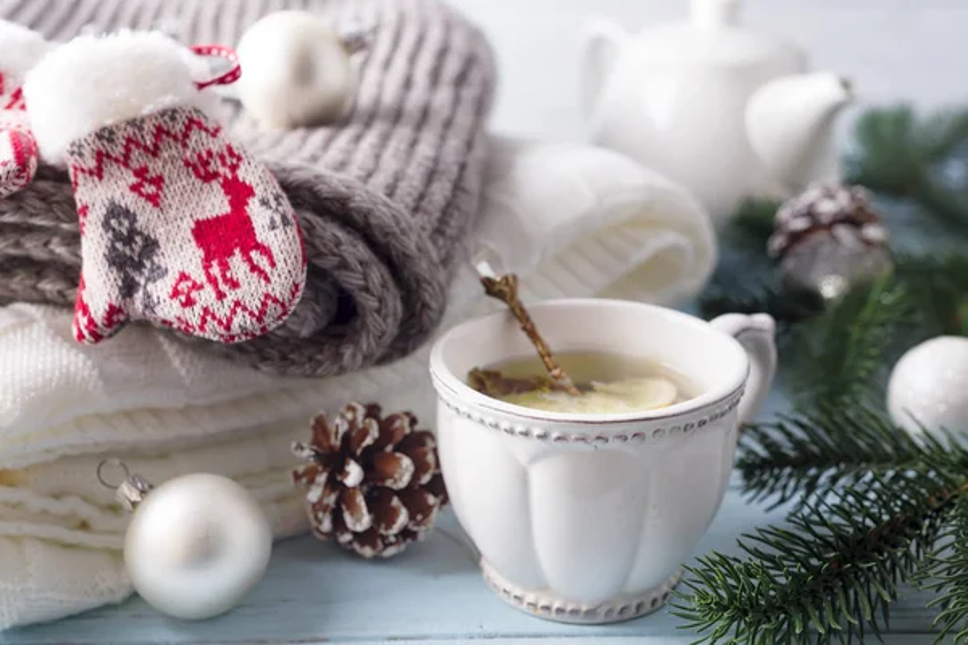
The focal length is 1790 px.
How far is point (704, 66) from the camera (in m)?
0.766
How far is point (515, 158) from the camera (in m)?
0.697
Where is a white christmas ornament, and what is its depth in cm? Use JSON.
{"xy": [194, 544], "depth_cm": 52.9}
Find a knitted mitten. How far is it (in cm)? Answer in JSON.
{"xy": [163, 194], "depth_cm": 52.4}
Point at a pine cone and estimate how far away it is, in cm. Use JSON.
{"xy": [370, 479], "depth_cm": 57.7}
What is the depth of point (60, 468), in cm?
55.0
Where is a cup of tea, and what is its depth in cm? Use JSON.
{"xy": [596, 465], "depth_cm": 51.0}
